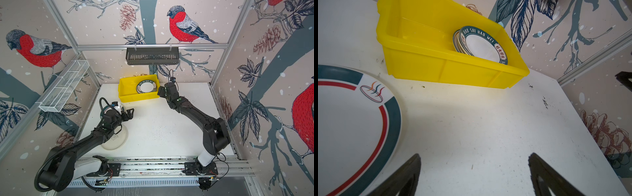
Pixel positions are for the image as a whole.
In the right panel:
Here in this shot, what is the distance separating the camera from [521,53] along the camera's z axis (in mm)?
569

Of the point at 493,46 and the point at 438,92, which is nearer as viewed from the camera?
the point at 438,92

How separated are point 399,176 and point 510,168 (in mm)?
249

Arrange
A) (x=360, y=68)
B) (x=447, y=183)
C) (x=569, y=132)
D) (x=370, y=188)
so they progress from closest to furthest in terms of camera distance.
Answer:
(x=370, y=188) < (x=447, y=183) < (x=360, y=68) < (x=569, y=132)

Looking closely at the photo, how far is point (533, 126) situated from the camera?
369 mm

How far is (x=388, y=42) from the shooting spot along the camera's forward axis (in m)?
0.160

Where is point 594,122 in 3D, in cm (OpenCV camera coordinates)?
(64.2, 13.6, 58.8)

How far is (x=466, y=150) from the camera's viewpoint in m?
0.223

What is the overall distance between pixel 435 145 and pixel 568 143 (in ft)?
1.575

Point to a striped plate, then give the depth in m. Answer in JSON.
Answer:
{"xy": [352, 119], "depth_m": 0.165}

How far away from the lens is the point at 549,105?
0.503 meters

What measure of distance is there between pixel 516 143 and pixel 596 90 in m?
0.647

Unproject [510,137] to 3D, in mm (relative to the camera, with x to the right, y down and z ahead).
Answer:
(97, 107, 297)

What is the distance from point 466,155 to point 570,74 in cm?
82.9

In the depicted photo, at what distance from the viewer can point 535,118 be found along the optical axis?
401 mm

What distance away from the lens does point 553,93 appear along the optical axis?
1.953 ft

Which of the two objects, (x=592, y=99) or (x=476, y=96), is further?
(x=592, y=99)

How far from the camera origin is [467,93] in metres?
0.308
